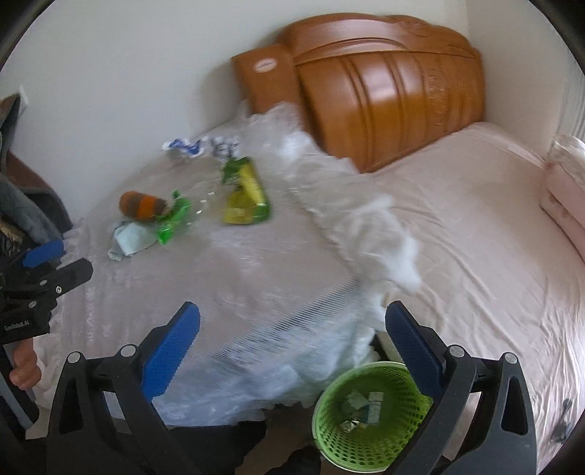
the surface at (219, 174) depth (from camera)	0.403 m.
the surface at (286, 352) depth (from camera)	0.229 m.
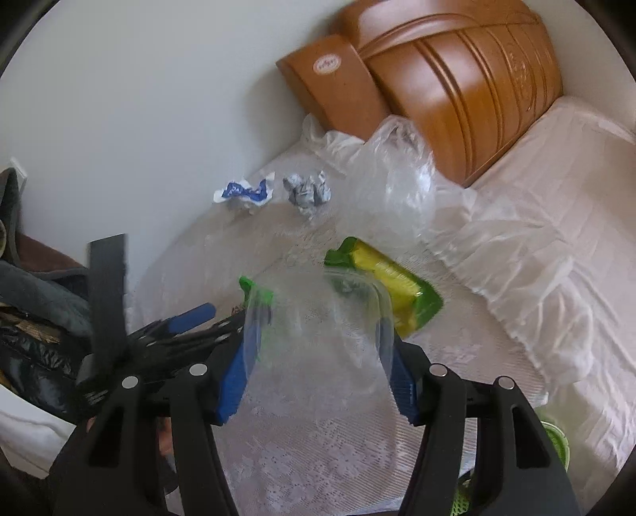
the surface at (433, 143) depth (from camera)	0.457 m.
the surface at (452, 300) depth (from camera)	0.187 m.
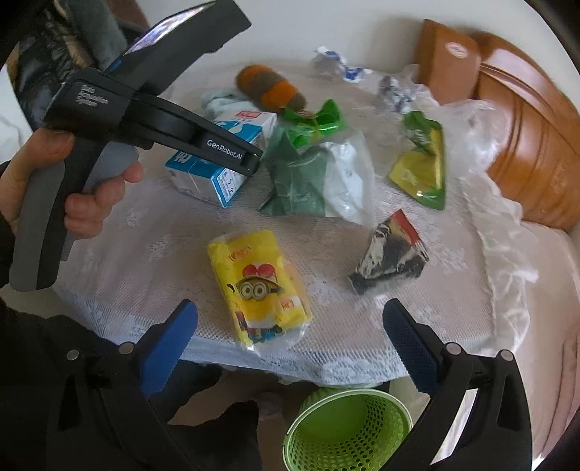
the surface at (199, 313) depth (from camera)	0.149 m.
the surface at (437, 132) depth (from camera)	0.191 m.
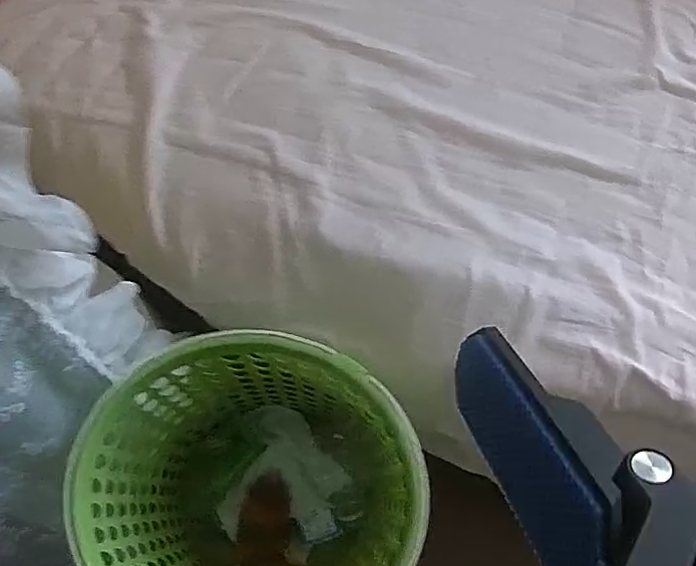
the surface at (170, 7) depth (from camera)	0.617 m.
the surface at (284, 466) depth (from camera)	0.631 m.
